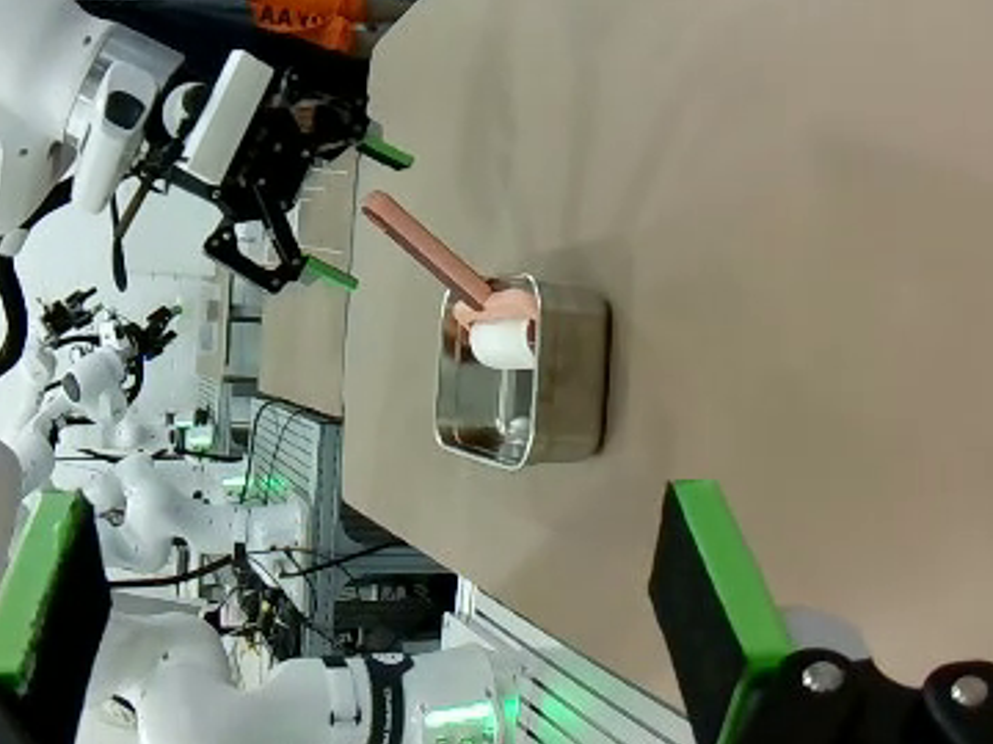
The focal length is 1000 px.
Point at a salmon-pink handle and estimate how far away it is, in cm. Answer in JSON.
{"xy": [409, 235], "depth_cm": 67.9}
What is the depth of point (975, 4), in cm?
35.5
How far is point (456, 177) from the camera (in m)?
0.943
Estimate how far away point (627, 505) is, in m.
0.589
